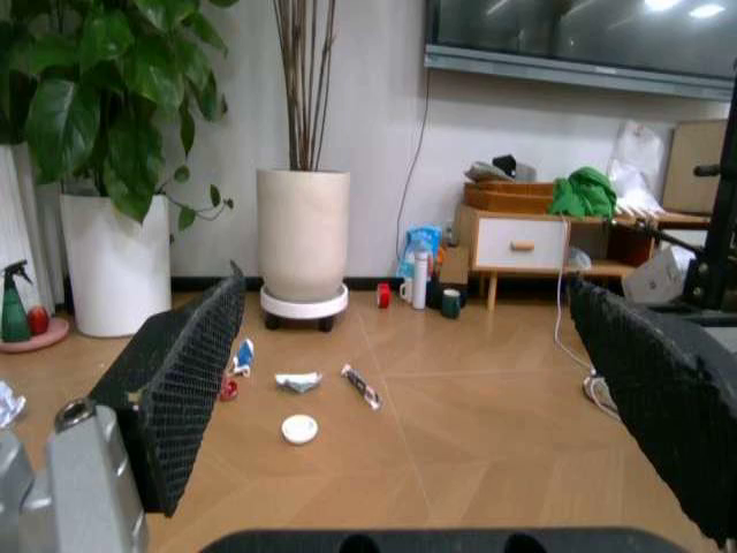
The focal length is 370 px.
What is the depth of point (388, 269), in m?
2.104
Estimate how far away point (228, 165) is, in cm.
189.7
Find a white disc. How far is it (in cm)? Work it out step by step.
Position in the image: (301, 426)
Endpoints: (281, 429), (317, 429)
Size in pixels = 317 - 281 = 36 px
Real size ≈ 9.6 cm
Depth = focal length × real size / size in pixels = 370 × 9.6 / 36 = 98.7 cm
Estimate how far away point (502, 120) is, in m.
2.071
